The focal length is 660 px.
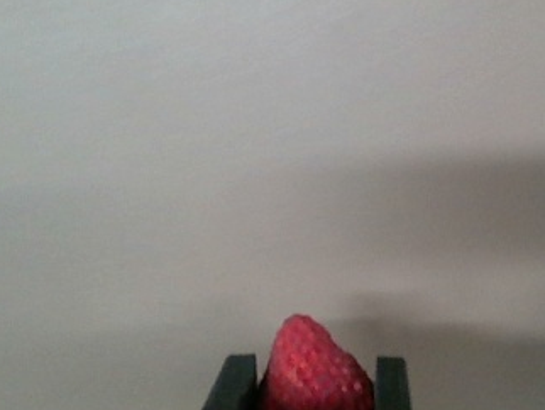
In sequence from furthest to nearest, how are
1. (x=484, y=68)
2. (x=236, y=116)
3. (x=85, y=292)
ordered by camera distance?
1. (x=85, y=292)
2. (x=236, y=116)
3. (x=484, y=68)

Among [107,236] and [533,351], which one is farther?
[107,236]

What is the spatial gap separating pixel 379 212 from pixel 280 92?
48 millimetres

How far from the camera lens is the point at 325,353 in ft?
0.489

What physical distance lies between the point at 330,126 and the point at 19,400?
0.144 metres

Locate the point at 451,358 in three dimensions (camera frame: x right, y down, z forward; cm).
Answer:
(5.6, 4.8, 20.2)

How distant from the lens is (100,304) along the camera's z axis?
228mm

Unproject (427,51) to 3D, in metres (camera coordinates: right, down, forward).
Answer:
(0.046, -0.045, 0.188)

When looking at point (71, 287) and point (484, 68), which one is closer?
point (484, 68)

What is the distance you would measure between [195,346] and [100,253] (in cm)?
4.3

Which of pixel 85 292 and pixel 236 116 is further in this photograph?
pixel 85 292

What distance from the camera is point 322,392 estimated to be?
0.144m

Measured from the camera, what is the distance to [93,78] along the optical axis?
0.704 feet

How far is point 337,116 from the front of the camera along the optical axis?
198mm

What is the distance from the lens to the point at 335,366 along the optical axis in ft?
0.483

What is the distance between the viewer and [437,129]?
191 millimetres

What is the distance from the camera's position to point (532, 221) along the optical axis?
0.189 m

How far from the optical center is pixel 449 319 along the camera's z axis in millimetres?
200

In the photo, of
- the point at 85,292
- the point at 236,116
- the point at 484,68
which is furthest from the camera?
the point at 85,292

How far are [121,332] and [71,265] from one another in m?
0.028

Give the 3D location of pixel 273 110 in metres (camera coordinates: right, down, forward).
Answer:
(0.001, -0.029, 0.202)

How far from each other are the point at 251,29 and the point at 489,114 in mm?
77

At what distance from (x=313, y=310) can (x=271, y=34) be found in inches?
3.43
